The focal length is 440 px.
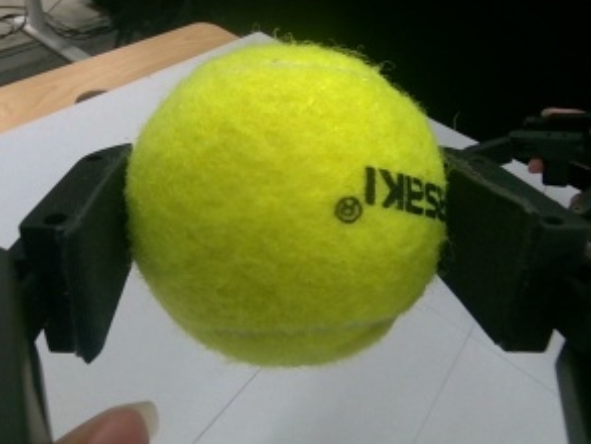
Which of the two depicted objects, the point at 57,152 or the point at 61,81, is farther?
the point at 61,81

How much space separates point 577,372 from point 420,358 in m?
0.23

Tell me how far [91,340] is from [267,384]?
7.80 inches

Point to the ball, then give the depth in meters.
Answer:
[283, 200], 0.076 meters

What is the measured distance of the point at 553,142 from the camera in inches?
13.91

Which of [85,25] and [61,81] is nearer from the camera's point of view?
[61,81]

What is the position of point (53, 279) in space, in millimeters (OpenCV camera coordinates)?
(-42, 10, 72)

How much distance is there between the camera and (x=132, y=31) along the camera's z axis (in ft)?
6.24

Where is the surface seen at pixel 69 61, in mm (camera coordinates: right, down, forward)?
(-925, -658, 1693)

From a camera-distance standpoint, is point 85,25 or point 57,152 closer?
point 57,152

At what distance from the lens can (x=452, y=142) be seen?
0.50 m

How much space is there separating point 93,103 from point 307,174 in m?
0.41

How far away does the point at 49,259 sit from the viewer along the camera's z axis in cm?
7.1

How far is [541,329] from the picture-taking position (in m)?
0.09

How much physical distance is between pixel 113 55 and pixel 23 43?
1649mm

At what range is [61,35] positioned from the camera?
1.81 m

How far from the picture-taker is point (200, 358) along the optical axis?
26.2 cm

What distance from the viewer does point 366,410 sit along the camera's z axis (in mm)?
265
